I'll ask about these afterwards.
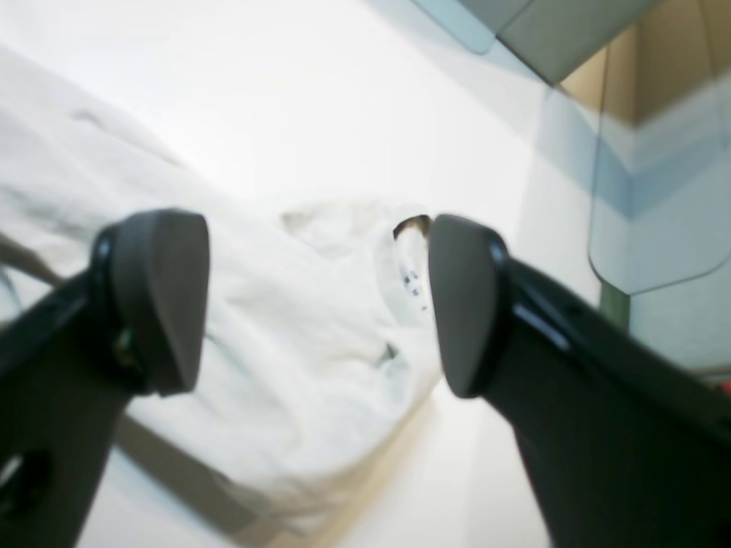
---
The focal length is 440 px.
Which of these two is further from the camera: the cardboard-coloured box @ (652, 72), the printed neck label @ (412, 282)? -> cardboard-coloured box
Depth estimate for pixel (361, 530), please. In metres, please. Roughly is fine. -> 0.29
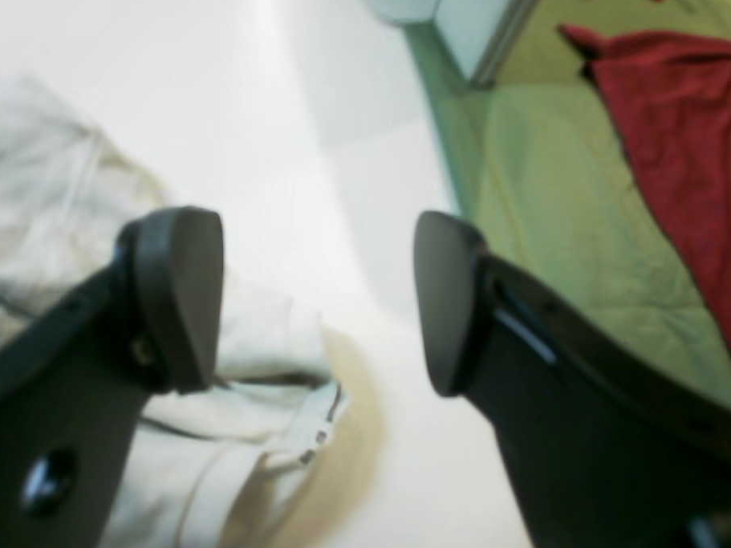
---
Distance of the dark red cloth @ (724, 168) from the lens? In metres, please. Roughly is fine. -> 0.43
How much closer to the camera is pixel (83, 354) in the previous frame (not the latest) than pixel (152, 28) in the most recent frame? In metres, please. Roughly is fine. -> 0.31
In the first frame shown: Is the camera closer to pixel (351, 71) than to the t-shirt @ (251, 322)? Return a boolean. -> false
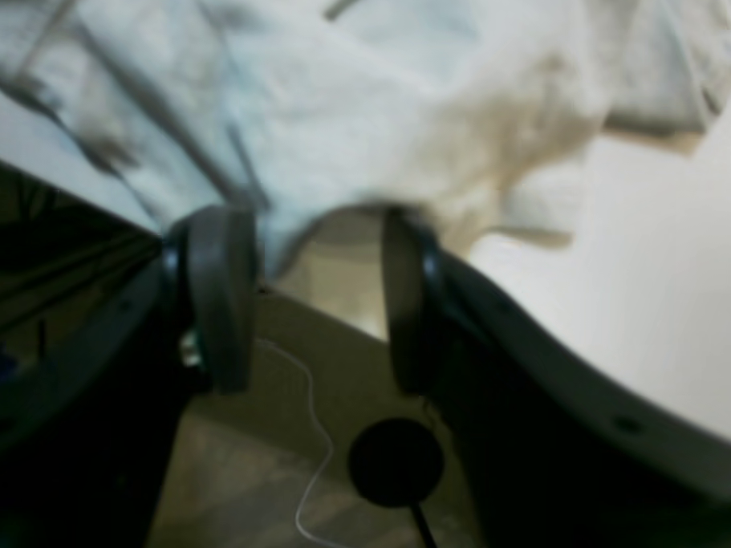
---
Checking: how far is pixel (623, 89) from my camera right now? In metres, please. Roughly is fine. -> 0.17
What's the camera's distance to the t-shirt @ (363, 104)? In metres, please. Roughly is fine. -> 0.14
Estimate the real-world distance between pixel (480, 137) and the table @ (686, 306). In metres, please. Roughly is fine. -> 0.12
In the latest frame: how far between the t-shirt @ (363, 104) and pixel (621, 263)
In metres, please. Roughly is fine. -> 0.12
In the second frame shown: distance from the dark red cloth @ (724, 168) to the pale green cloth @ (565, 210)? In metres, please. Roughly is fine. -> 0.18
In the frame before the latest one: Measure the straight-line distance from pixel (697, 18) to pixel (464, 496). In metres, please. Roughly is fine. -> 0.67
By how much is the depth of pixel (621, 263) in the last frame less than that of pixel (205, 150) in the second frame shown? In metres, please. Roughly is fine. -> 0.14
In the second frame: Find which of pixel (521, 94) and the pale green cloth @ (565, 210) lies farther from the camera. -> pixel (521, 94)
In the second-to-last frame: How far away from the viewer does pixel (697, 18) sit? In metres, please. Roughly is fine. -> 0.60
